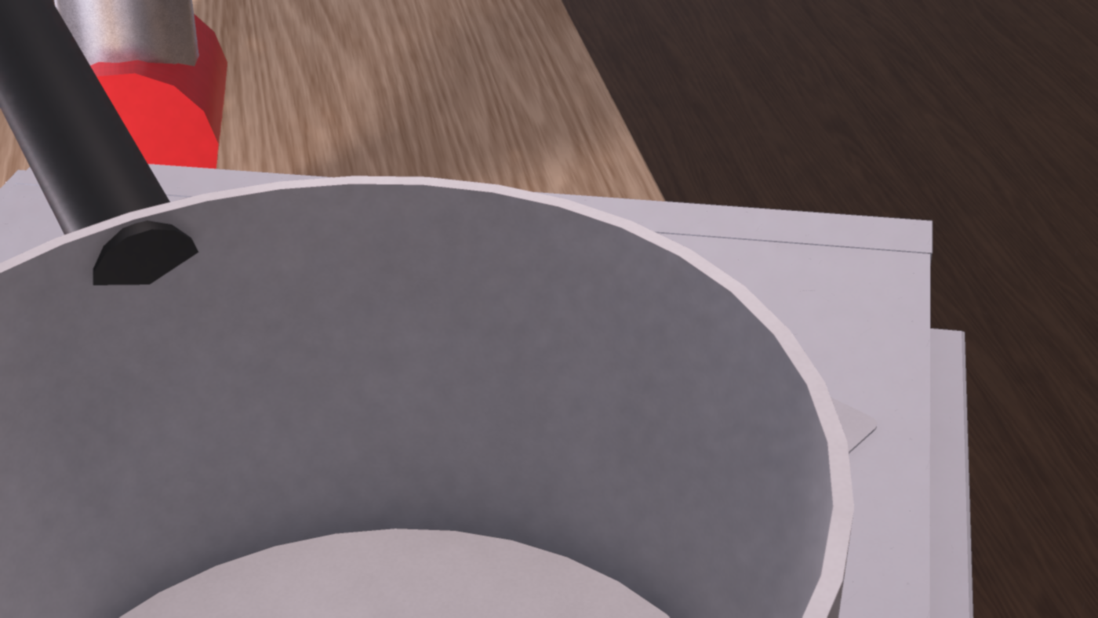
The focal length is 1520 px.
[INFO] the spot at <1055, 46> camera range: 107.5 in
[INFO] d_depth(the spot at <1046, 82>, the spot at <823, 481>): 93.8 in
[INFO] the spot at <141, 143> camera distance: 36.0 in
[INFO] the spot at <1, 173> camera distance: 47.0 in
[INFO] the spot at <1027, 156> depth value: 95.2 in
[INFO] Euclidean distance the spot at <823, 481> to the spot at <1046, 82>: 100.5 in
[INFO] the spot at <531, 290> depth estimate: 12.0 in
